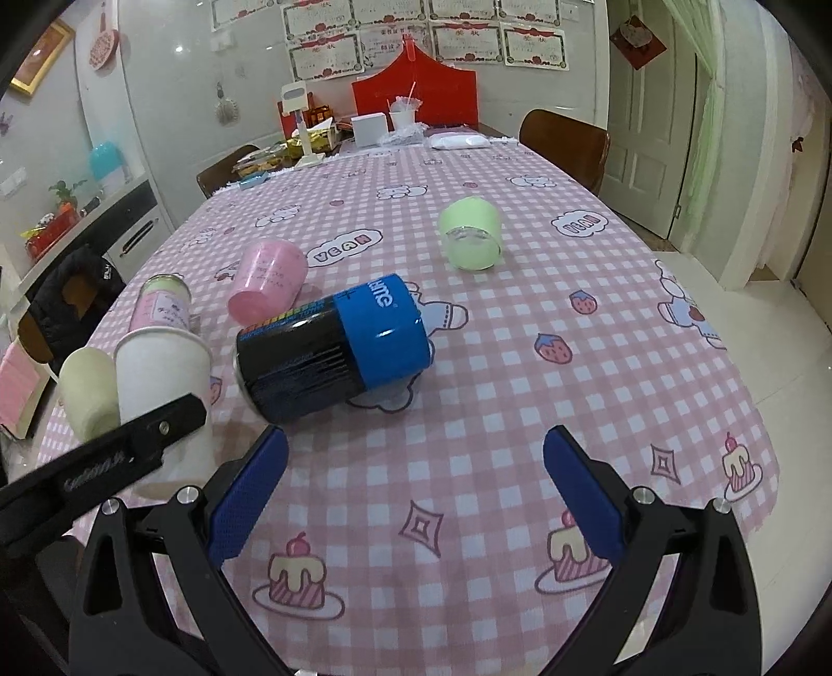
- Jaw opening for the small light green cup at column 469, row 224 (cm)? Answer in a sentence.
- A gripper closing on the small light green cup at column 469, row 224 needs an opening of about 5.5 centimetres.
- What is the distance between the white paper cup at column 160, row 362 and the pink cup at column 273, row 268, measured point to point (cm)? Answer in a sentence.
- The white paper cup at column 160, row 362 and the pink cup at column 273, row 268 are 13.8 centimetres apart.
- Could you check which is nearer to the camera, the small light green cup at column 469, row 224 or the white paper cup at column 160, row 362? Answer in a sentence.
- Of the small light green cup at column 469, row 224 and the white paper cup at column 160, row 362, nearest the camera position is the white paper cup.
